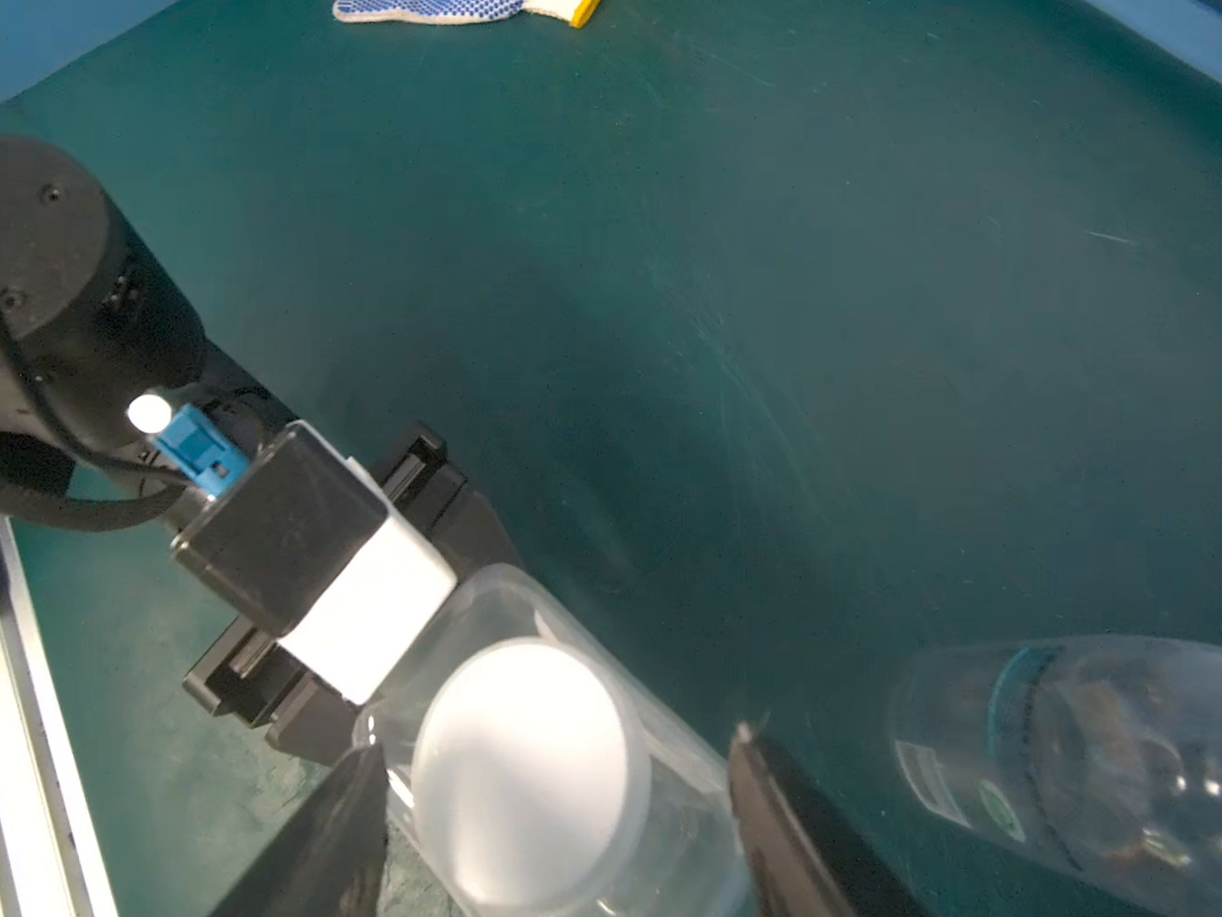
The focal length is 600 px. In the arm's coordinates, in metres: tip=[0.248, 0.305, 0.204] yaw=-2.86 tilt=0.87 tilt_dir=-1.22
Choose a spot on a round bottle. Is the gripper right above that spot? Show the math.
Round bottle: at (1136, 792)
Going straight down, the gripper lands at: (552, 783)
Error right in the image: about 0.134 m
Error up in the image: about -0.005 m
Image right, in the arm's axes = (cos(yaw), sin(yaw)) = (cos(-2.86), sin(-2.86)) = (-0.961, -0.278)
Image up, in the arm's axes = (-sin(yaw), cos(yaw)) = (0.278, -0.961)
Move = error right * image right + error up * image up = 0.134 * (-0.961, -0.278) + (-0.005) * (0.278, -0.961) = (-0.130, -0.032) m
Target = tip + move = (0.248, 0.305) + (-0.130, -0.032) = (0.118, 0.273) m
Length of the move = sqrt((-0.130)^2 + (-0.032)^2) = 0.134 m
Lined up (within 0.02 m)? 0.134 >= 0.02, so no
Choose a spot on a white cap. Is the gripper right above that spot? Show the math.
White cap: at (526, 788)
Going straight down, the gripper lands at: (552, 783)
Error right in the image: about -0.004 m
Error up in the image: about -0.001 m
Image right, in the arm's axes = (cos(yaw), sin(yaw)) = (cos(-2.86), sin(-2.86)) = (-0.961, -0.278)
Image up, in the arm's axes = (-sin(yaw), cos(yaw)) = (0.278, -0.961)
Move = error right * image right + error up * image up = -0.004 * (-0.961, -0.278) + (-0.001) * (0.278, -0.961) = (0.004, 0.002) m
Target = tip + move = (0.248, 0.305) + (0.004, 0.002) = (0.252, 0.307) m
Length of the move = sqrt(0.004^2 + 0.002^2) = 0.004 m
Lined up (within 0.02 m)? 0.004 < 0.02, so yes
